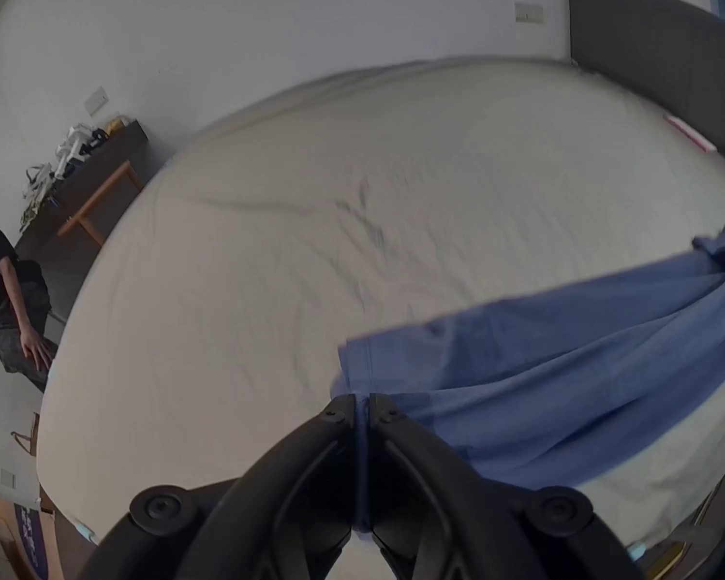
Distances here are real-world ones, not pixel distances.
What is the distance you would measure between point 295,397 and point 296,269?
154 mm

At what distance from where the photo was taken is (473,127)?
45.0cm

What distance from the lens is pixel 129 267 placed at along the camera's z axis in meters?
0.45

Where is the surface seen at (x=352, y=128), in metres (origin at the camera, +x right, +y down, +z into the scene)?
(-0.022, -0.362, 0.549)

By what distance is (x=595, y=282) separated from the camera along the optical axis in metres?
0.21

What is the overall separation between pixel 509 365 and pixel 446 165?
320mm

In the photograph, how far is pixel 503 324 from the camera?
0.716 ft

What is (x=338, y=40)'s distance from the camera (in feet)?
2.75

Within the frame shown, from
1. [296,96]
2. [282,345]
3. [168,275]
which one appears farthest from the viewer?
[296,96]

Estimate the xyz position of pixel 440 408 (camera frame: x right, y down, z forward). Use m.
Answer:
(0.058, 0.089, 0.189)

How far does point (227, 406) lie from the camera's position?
23.9 cm

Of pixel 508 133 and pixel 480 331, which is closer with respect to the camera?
pixel 480 331

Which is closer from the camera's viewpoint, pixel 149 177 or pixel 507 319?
pixel 507 319

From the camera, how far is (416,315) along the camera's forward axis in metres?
0.25

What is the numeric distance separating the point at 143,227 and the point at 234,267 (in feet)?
1.43

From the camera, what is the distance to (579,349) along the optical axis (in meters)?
0.18

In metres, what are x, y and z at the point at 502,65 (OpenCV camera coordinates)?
(0.561, -0.883, 0.751)

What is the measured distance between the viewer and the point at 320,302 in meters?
0.29

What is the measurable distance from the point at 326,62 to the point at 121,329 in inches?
48.31

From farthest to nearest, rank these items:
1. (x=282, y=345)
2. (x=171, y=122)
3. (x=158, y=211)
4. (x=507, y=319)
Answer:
(x=171, y=122)
(x=158, y=211)
(x=282, y=345)
(x=507, y=319)

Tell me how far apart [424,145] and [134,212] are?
0.84 metres

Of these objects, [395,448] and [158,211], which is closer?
[395,448]

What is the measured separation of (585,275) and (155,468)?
513 millimetres
